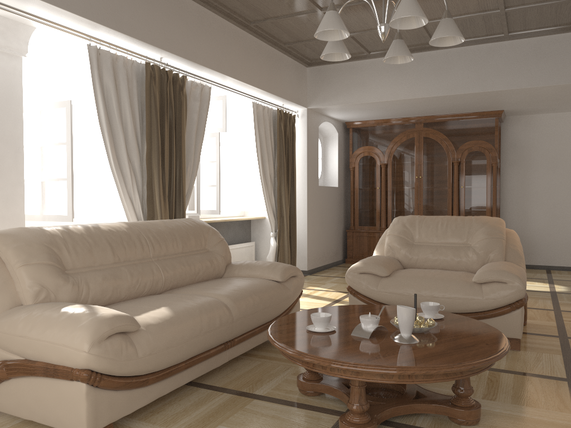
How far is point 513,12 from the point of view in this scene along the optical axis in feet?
16.1

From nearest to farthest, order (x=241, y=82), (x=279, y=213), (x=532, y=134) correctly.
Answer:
(x=241, y=82) → (x=279, y=213) → (x=532, y=134)

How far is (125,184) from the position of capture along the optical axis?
4049mm

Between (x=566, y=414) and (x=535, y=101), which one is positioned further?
(x=535, y=101)

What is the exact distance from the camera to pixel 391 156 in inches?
305

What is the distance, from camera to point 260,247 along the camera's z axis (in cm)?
718

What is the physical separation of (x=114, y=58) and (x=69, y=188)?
1.08m

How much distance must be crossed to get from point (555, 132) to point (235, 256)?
16.3 ft

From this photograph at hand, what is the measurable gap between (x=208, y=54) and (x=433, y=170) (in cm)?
412

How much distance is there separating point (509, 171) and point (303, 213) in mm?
3278

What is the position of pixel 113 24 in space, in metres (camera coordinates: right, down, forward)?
(-1.27, -1.40, 3.65)

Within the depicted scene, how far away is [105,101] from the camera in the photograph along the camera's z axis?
3.87 metres

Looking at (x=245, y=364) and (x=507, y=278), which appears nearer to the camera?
(x=245, y=364)

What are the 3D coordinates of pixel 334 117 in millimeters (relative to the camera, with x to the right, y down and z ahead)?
(753, -1476, 7543)

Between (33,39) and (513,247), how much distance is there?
417cm

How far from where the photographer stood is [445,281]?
3614 millimetres

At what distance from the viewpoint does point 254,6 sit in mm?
4749

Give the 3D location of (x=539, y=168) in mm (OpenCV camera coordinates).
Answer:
(3760, -681, 7321)

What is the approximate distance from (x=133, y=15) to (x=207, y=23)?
100 centimetres

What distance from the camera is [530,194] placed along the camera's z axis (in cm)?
738

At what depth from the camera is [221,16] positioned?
4.90 meters

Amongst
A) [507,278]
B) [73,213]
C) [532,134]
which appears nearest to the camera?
[507,278]

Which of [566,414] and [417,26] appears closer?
[417,26]
